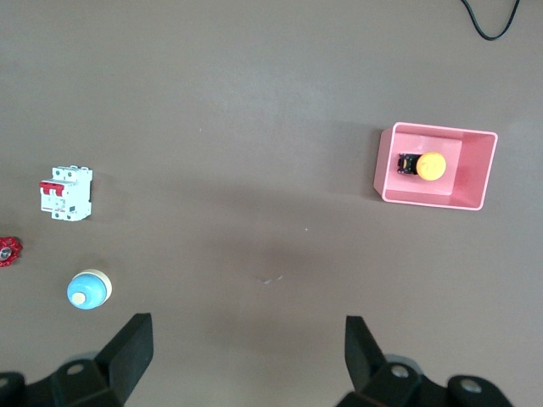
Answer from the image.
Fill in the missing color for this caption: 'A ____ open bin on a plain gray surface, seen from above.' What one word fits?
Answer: Pink
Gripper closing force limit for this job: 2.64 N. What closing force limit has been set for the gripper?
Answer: The gripper's closing force limit is 2.64 N.
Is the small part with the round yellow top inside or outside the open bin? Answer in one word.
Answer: Inside
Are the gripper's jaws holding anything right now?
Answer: No, they're empty.
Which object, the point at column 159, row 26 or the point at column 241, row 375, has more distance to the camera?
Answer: The point at column 241, row 375.
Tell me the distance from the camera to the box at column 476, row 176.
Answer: Approximately 47.3 cm.
